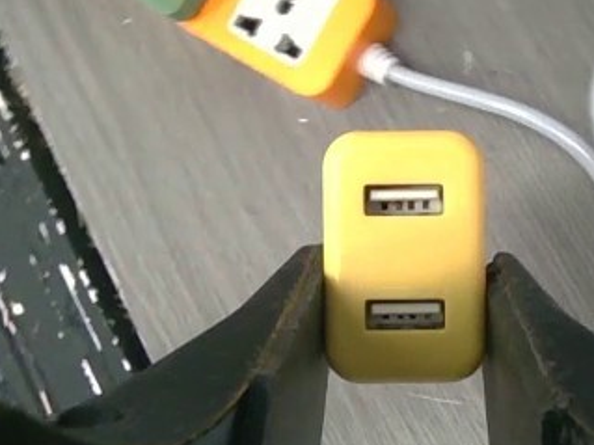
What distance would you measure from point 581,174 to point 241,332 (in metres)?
0.218

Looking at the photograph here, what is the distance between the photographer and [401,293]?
0.124m

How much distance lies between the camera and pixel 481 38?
301 millimetres

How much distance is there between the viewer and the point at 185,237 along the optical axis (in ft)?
1.141

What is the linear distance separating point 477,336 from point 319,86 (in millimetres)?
183

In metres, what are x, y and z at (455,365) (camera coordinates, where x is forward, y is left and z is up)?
(0.125, -0.025, -0.022)

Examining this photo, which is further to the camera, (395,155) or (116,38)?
(116,38)

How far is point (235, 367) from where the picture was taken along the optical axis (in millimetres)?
92

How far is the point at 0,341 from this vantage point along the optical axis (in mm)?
379

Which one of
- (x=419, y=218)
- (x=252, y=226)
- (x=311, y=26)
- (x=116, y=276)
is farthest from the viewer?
(x=116, y=276)

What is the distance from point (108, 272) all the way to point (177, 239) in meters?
0.039

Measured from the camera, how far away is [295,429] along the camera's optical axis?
0.336 feet

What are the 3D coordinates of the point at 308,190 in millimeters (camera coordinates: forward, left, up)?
(328, -5, 13)

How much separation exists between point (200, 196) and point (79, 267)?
0.064 meters

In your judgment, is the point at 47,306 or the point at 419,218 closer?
the point at 419,218

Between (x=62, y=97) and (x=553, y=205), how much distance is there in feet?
0.715

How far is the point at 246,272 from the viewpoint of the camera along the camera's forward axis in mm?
338

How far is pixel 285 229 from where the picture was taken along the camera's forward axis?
0.331 metres

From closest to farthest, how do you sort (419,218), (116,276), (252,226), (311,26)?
(419,218) < (311,26) < (252,226) < (116,276)

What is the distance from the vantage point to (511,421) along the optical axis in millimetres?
92

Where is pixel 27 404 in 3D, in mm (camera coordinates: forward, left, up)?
(374, 114, -78)

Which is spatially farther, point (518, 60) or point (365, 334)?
point (518, 60)

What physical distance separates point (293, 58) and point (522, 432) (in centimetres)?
22.7
